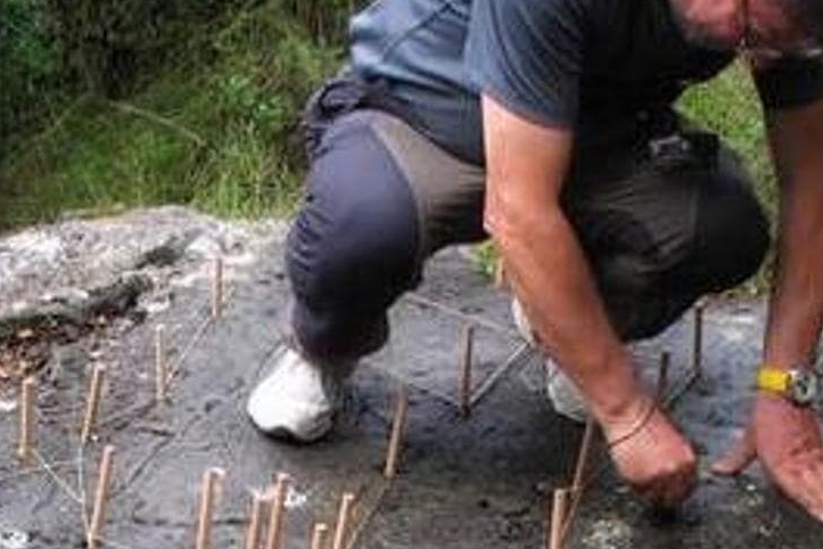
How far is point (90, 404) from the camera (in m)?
3.822
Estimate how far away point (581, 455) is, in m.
3.424
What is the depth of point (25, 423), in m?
3.746
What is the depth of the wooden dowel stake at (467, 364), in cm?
378.9
